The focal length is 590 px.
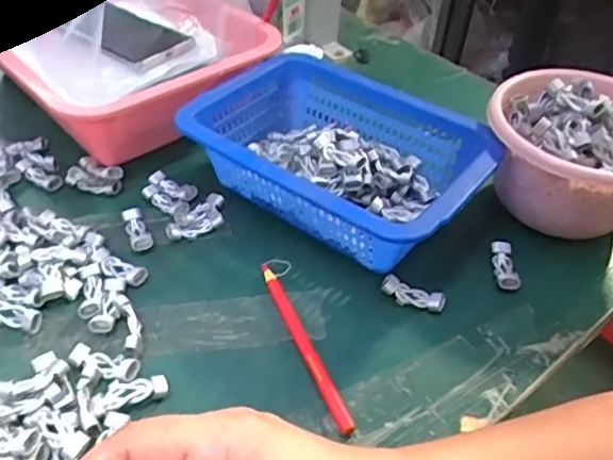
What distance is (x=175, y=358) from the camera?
379mm

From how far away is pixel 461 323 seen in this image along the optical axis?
40.9 centimetres

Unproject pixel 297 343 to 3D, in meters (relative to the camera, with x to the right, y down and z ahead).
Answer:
(-0.006, 0.074, 0.387)

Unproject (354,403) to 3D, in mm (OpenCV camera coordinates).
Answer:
(30, 106, 363)

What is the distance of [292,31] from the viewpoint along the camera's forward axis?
0.646m

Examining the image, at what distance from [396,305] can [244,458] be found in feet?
0.759

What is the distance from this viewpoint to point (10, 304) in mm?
395

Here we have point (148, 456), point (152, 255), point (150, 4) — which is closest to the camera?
point (148, 456)

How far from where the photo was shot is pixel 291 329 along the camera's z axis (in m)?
0.393

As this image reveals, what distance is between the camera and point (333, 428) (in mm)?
348

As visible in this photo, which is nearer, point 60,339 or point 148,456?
point 148,456

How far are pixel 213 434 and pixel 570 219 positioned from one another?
0.333 meters

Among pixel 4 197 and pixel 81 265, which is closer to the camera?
pixel 81 265

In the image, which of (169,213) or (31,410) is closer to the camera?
(31,410)

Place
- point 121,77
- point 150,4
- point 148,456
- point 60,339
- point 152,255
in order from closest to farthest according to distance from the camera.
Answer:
point 148,456
point 60,339
point 152,255
point 121,77
point 150,4

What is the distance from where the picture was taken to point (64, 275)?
415 millimetres

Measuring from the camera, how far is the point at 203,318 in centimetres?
40.5

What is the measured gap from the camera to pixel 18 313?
391 millimetres

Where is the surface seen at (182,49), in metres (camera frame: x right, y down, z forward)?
(-0.121, -0.175, 0.573)

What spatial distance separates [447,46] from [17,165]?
4.257ft

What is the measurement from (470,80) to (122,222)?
15.41 inches

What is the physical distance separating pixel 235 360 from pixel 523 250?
0.753 ft

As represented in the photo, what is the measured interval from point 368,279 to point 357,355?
0.067m
